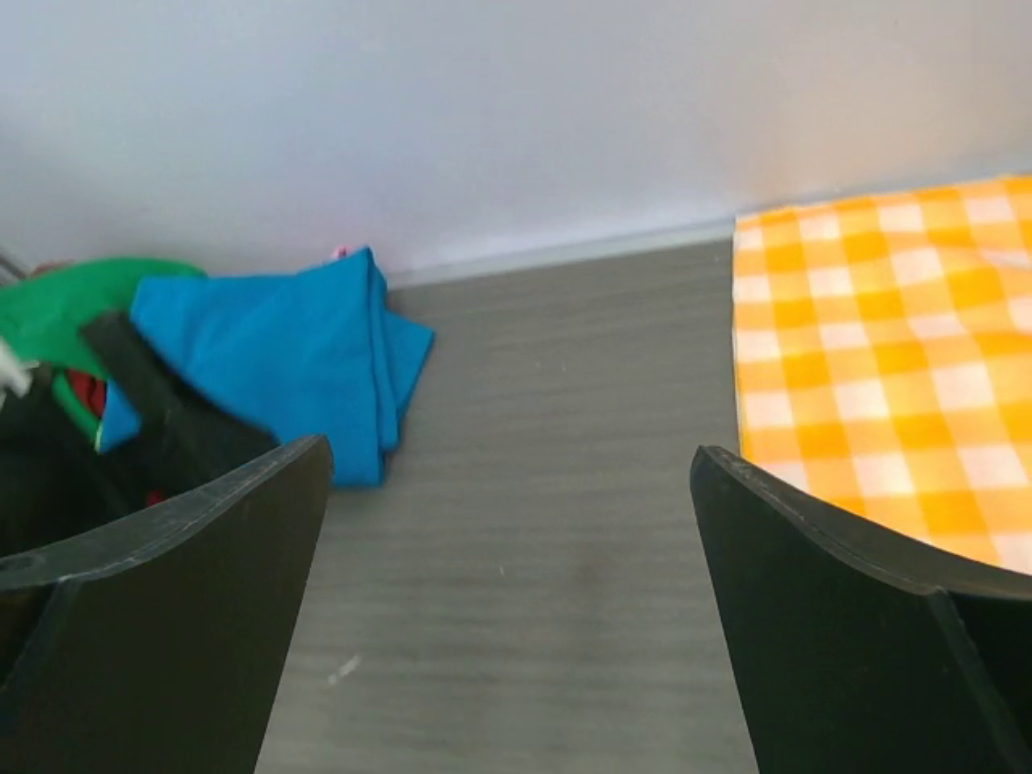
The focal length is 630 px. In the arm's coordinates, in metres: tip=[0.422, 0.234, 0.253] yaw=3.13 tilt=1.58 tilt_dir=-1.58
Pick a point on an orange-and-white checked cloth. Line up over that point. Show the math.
Orange-and-white checked cloth: at (882, 307)
Where the gripper would land: (662, 702)
Offset right in the image ≈ 0.174 m
Offset up in the image ≈ 0.216 m
Image right, in the arm's axes = (cos(yaw), sin(yaw)) = (cos(3.13), sin(3.13)) = (-1.000, 0.012)
Image up, in the arm's axes = (-sin(yaw), cos(yaw)) = (-0.012, -1.000)
Move = offset right × image right + offset up × image up = 0.174 × (-1.000, 0.012) + 0.216 × (-0.012, -1.000) = (-0.177, -0.214) m
Target = tip + move = (0.422, 0.234) + (-0.177, -0.214) = (0.245, 0.020) m
Length of the move = √((-0.177)² + (-0.214)²) = 0.278 m
Lined up before moving (within 0.02 m)? 0.278 ≥ 0.02, so no
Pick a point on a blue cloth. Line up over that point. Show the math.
Blue cloth: at (302, 353)
Where the gripper would land: (662, 702)
Offset right in the image ≈ -0.223 m
Offset up in the image ≈ 0.238 m
Image right, in the arm's axes = (cos(yaw), sin(yaw)) = (cos(3.13), sin(3.13)) = (-1.000, 0.012)
Image up, in the arm's axes = (-sin(yaw), cos(yaw)) = (-0.012, -1.000)
Move = offset right × image right + offset up × image up = -0.223 × (-1.000, 0.012) + 0.238 × (-0.012, -1.000) = (0.220, -0.241) m
Target = tip + move = (0.422, 0.234) + (0.220, -0.241) = (0.642, -0.007) m
Length of the move = √(0.220² + (-0.241)²) = 0.326 m
Lined up before moving (within 0.02 m)? 0.326 ≥ 0.02, so no
